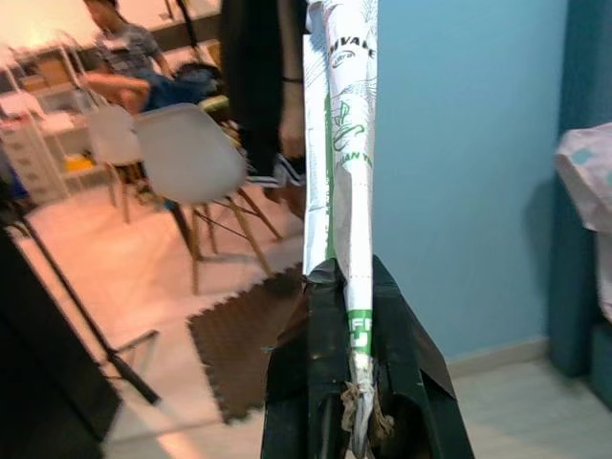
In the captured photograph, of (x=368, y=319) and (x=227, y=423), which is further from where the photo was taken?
(x=227, y=423)

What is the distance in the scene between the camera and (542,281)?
34.21 inches

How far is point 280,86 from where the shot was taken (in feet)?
2.74

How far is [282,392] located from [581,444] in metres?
1.00

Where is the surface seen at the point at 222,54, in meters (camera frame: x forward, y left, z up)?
(0.864, 0.188, 0.378)

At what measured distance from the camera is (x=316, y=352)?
64 mm

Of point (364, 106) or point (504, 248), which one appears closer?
point (364, 106)

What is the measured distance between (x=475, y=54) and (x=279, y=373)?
2.351 feet

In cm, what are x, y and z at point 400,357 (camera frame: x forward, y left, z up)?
(6.4, -1.5, -2.2)

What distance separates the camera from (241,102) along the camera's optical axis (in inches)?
34.63

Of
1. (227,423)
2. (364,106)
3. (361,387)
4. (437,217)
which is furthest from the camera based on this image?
(227,423)

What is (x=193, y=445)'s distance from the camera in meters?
0.97

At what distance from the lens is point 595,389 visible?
0.85 meters

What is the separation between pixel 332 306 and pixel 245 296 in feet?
4.63

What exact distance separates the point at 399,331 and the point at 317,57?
0.09 meters

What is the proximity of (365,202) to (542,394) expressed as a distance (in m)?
1.03

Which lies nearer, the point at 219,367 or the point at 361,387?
the point at 361,387

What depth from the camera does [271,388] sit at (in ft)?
0.22

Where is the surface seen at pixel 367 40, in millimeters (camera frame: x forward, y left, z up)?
(106, -17, 50)

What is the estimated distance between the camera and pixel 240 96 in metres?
0.87

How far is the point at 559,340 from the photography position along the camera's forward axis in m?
0.87

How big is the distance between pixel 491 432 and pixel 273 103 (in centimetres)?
85.6

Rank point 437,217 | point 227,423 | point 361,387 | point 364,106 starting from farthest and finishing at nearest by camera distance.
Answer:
point 227,423, point 437,217, point 364,106, point 361,387
